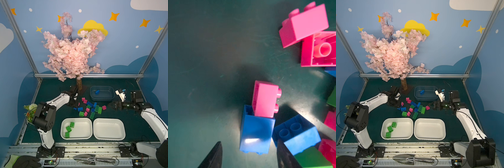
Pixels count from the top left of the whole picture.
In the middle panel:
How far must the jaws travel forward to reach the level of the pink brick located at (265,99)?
22 mm.

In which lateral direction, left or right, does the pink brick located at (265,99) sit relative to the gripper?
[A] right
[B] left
A

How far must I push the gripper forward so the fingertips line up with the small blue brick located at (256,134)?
11 mm.

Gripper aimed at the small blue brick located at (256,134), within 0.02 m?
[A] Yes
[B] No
A

